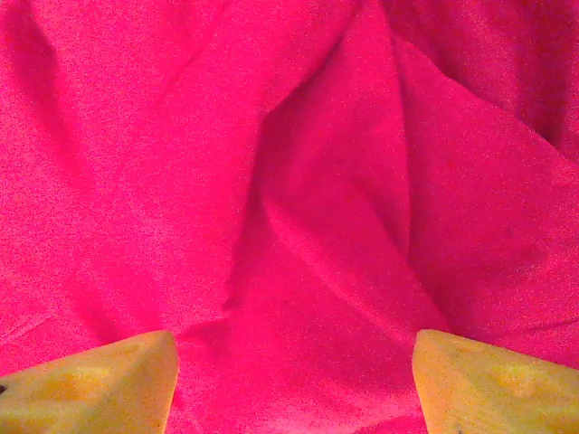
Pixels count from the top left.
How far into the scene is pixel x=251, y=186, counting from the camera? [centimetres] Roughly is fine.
12cm
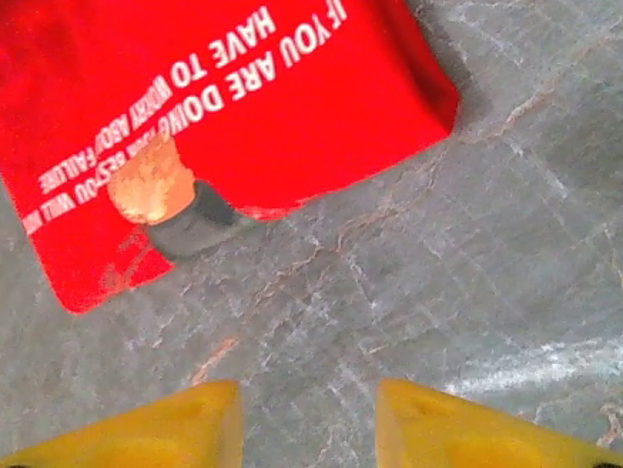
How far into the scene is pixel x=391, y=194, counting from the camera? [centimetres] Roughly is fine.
18cm
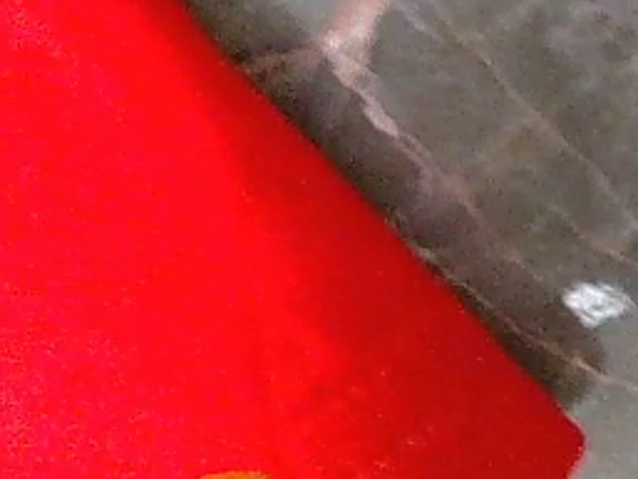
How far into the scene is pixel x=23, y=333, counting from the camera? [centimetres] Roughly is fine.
11cm
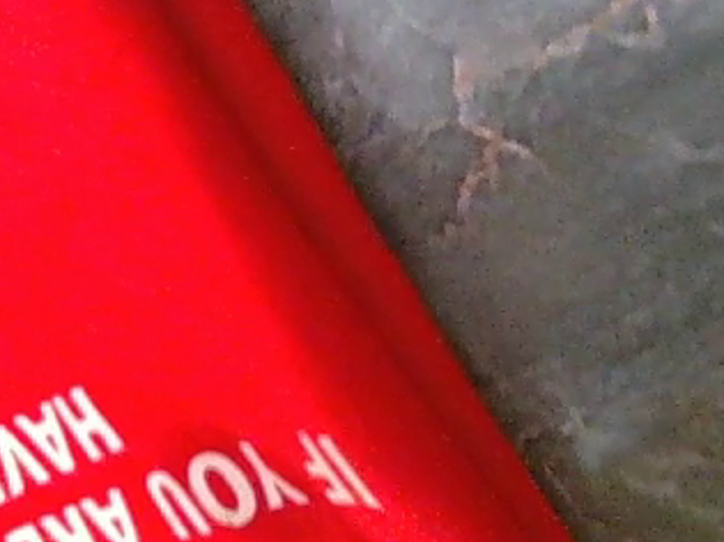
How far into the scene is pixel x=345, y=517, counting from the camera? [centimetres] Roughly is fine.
9cm
